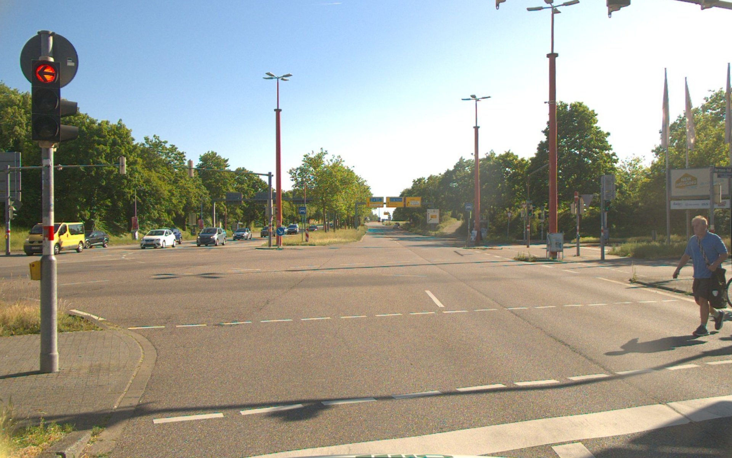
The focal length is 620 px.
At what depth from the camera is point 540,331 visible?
9.53 meters

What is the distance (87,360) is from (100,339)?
5.09ft

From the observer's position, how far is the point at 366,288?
15.6 m

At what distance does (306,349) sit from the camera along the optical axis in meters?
8.00

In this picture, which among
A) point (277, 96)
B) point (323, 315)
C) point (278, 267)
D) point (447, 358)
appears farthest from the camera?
point (277, 96)

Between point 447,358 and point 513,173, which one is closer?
point 447,358

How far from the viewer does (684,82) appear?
37.4 meters

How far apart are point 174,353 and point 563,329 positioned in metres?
5.81

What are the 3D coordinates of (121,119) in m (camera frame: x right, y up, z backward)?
(-26.70, 10.73, -65.67)

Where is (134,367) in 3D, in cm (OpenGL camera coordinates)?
(-271, -154, -700)

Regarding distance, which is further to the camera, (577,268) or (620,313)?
(577,268)

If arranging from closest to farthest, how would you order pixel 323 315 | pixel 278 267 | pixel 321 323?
1. pixel 321 323
2. pixel 323 315
3. pixel 278 267

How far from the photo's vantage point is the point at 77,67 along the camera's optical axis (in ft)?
22.1

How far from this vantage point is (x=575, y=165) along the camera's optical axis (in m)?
62.5

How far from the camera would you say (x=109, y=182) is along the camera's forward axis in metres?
65.1

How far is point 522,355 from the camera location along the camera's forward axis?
7789 mm

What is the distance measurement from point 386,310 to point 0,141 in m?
78.0

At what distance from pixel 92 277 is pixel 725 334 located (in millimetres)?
17003

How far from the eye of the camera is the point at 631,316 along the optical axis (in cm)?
1128

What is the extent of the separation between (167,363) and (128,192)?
70885 millimetres

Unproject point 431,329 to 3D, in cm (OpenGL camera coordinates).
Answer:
(93, -155, -966)

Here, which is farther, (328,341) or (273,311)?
(273,311)

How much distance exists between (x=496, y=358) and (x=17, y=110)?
8289cm
